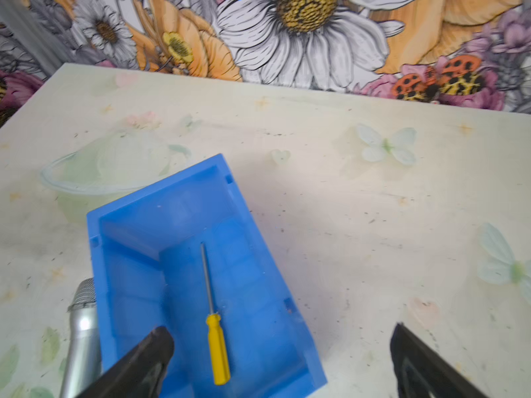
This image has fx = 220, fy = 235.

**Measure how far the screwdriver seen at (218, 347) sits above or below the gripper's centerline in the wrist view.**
down by 16.3 cm

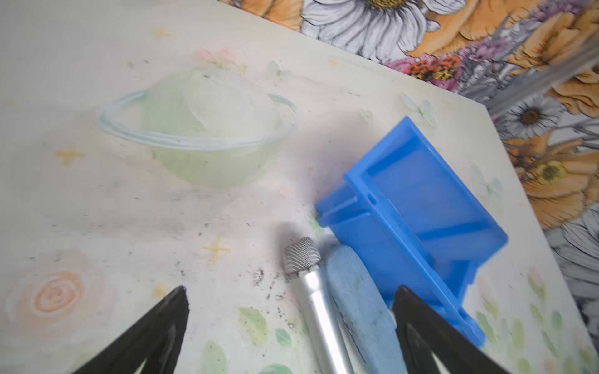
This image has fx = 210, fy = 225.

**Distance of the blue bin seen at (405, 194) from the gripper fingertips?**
31.7 cm

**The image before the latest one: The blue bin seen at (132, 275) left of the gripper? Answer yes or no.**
yes

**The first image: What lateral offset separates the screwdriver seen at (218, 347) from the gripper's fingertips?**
left by 6.9 cm

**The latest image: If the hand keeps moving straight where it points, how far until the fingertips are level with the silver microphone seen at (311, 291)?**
9.7 cm

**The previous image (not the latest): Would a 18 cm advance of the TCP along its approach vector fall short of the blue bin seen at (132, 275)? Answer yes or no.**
no

